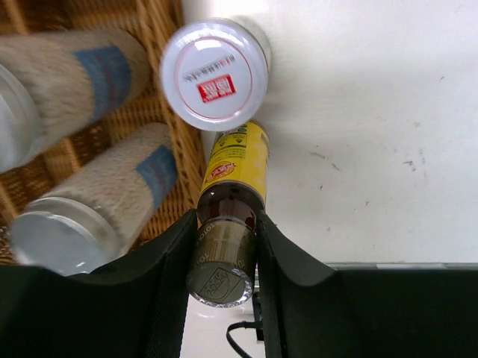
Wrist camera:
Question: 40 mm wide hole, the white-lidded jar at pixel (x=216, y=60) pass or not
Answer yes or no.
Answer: No

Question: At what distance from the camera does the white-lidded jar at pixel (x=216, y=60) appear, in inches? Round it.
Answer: Around 6 in.

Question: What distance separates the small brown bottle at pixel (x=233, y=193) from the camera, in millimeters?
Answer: Roughly 150 mm.

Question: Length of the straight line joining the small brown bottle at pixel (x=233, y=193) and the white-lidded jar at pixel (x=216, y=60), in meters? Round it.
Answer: Around 0.07 m.

